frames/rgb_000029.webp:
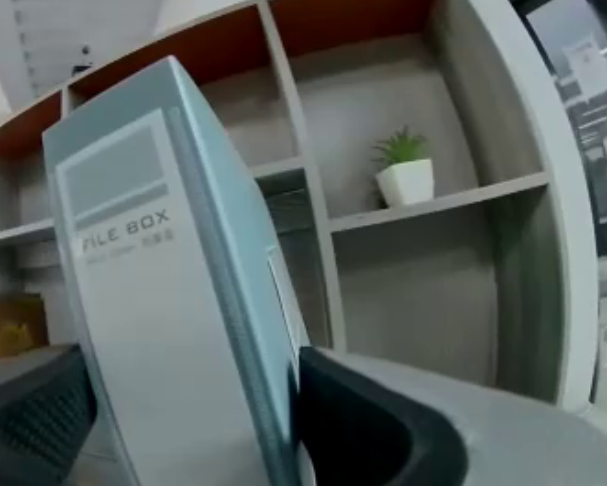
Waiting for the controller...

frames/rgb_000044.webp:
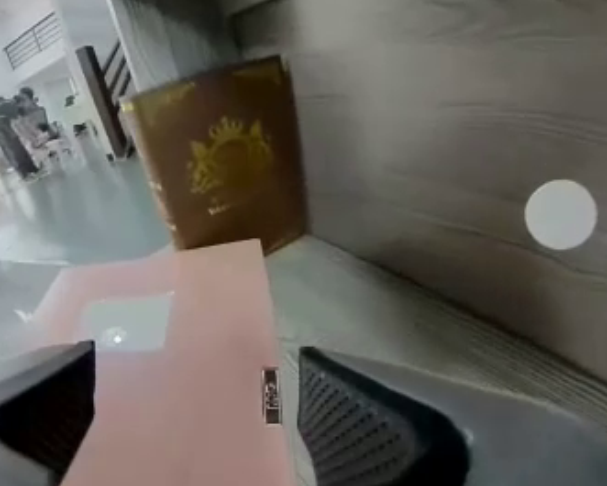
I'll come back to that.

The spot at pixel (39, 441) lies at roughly 4.8 cm from the camera.
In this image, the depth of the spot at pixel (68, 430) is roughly 6.5 cm.
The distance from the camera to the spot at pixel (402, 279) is 30.6 cm.
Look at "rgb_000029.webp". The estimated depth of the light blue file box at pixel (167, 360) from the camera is 6.1 cm.
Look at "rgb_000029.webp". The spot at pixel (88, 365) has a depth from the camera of 5.9 cm.
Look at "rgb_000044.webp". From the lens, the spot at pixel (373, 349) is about 24.5 cm away.
